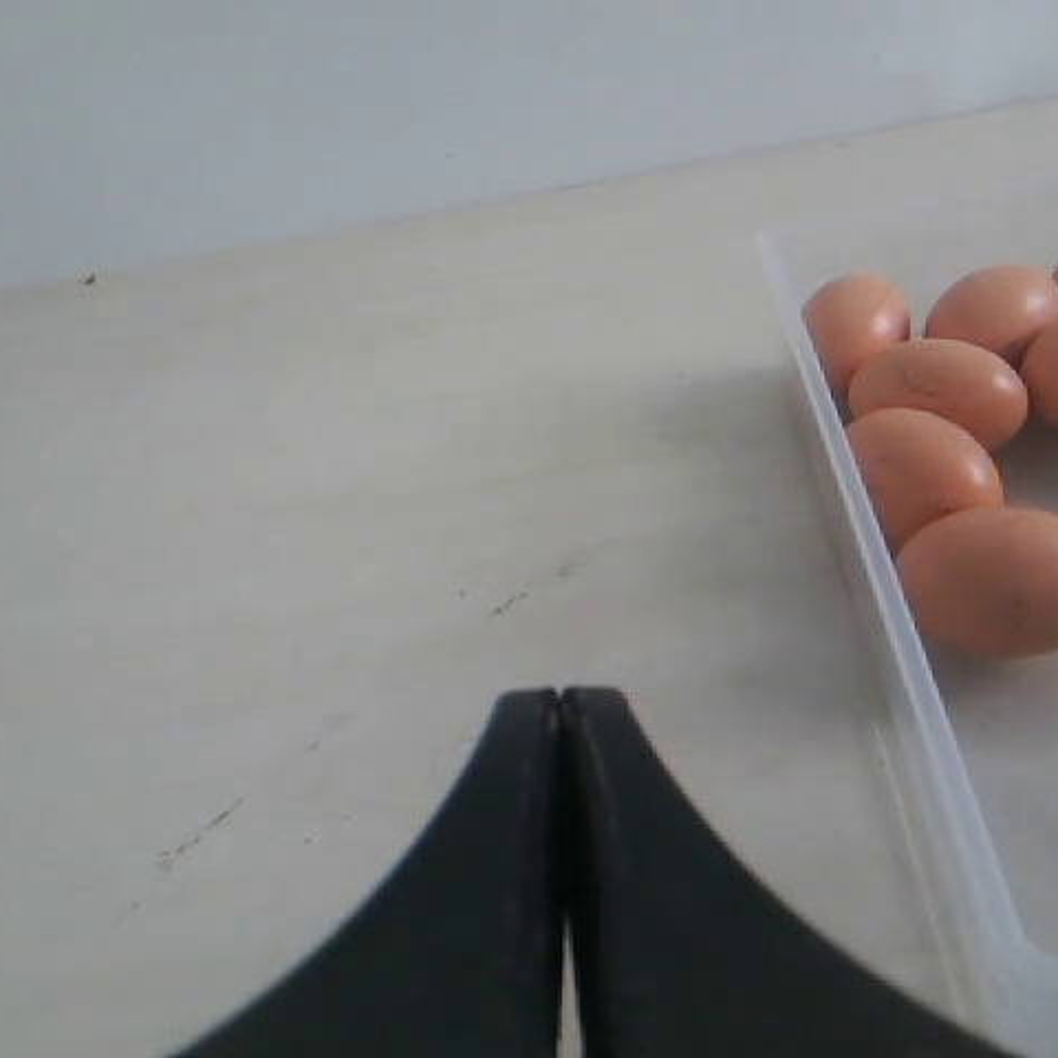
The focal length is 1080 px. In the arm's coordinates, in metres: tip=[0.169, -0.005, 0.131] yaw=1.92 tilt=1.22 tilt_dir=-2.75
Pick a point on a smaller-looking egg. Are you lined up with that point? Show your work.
Smaller-looking egg: pixel (856, 314)
Where the gripper would land if it went straight down: below the image
Gap right in the image ≈ 0.096 m
Gap up in the image ≈ 0.269 m
Image right, in the arm's axes = (cos(yaw), sin(yaw)) = (cos(1.92), sin(1.92)) = (-0.342, 0.940)
Image up, in the arm's axes = (-sin(yaw), cos(yaw)) = (-0.940, -0.342)
Move = gap right * image right + gap up * image up = 0.096 * (-0.342, 0.940) + 0.269 * (-0.940, -0.342) = (-0.286, -0.002) m
Goal = tip + move = (0.169, -0.005) + (-0.286, -0.002) = (-0.117, -0.007) m
Length of the move = sqrt((-0.286)^2 + (-0.002)^2) = 0.286 m
Lined up (within 0.02 m)? 0.286 >= 0.02, so no
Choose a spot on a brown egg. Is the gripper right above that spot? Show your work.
Brown egg: pixel (1003, 583)
Where the gripper would land if it went straight down: below the image
Gap right in the image ≈ 0.105 m
Gap up in the image ≈ 0.131 m
Image right, in the arm's axes = (cos(yaw), sin(yaw)) = (cos(1.92), sin(1.92)) = (-0.342, 0.940)
Image up, in the arm's axes = (-sin(yaw), cos(yaw)) = (-0.940, -0.342)
Move = gap right * image right + gap up * image up = 0.105 * (-0.342, 0.940) + 0.131 * (-0.940, -0.342) = (-0.159, 0.054) m
Goal = tip + move = (0.169, -0.005) + (-0.159, 0.054) = (0.010, 0.049) m
Length of the move = sqrt((-0.159)^2 + 0.054^2) = 0.168 m
Lined up (within 0.02 m)? 0.168 >= 0.02, so no
